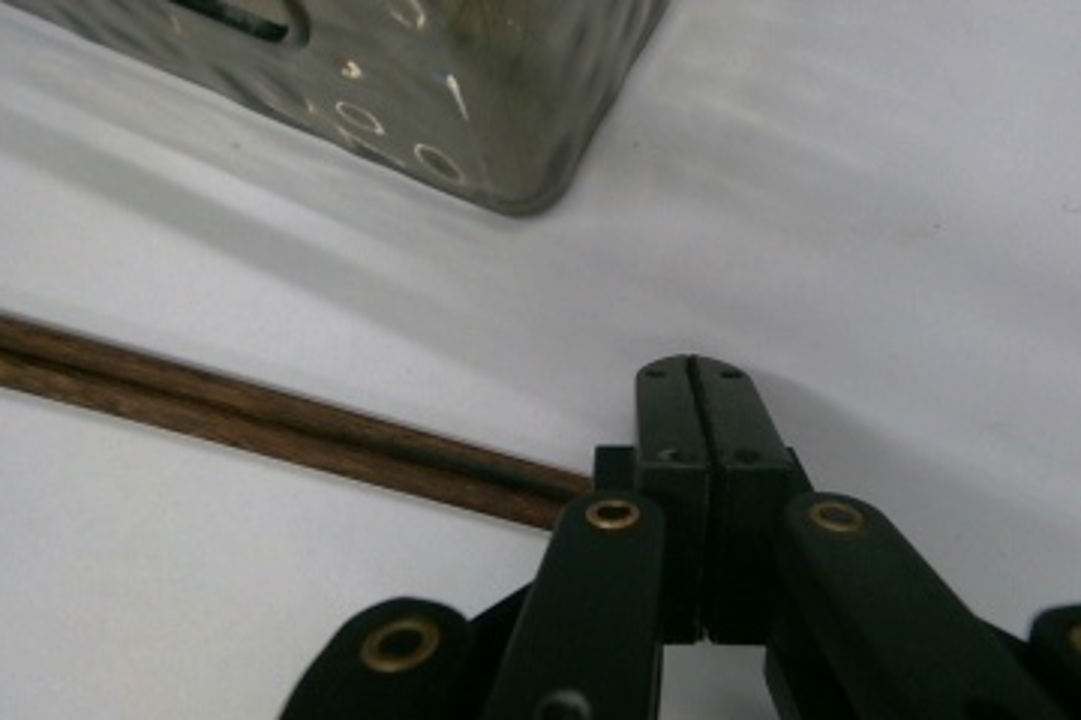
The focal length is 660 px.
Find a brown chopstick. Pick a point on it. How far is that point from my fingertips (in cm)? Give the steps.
Where the fingertips would meet: pixel (672, 398), depth: about 11.2 cm
Brown chopstick: pixel (49, 364), depth: about 11.9 cm
Forward = object depth - fingertip depth = 11.9 - 11.2 = 0.7 cm
Right of the fingertips: about -11.3 cm
Down from the fingertips: about -0.6 cm
Distance = sqrt(forward^2 + right^2 + down^2) = sqrt(0.7^2 + (-11.3)^2 + (-0.6)^2) = 11.3 cm
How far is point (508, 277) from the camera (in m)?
0.122
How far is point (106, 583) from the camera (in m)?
0.105
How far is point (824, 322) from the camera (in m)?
0.119
